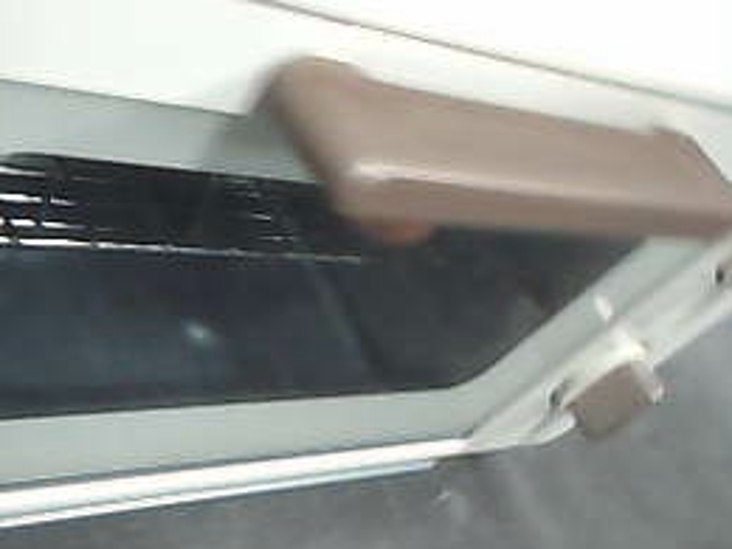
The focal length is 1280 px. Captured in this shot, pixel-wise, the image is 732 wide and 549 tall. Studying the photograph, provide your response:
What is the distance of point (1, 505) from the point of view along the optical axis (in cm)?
31.5

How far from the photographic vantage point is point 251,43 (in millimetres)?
203

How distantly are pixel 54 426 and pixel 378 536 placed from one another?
0.594 ft

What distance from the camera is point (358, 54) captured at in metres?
0.218

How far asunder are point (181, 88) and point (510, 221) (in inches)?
2.67

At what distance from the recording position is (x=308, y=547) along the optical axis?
0.425 metres

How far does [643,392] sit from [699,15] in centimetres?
16.1

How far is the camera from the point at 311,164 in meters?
0.209

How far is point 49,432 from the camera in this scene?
29.9 cm

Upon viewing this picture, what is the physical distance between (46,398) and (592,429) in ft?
0.749

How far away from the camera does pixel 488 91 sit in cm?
24.4

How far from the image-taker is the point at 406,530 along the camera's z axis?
463 mm

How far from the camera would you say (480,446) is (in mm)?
472

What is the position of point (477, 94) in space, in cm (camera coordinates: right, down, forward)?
(2.1, -3.3, 24.3)

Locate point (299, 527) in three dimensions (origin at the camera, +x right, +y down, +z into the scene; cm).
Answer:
(-2.2, 8.6, 42.8)

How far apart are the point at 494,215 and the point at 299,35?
0.051m

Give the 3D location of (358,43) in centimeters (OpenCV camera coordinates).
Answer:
(-0.1, -3.8, 21.5)
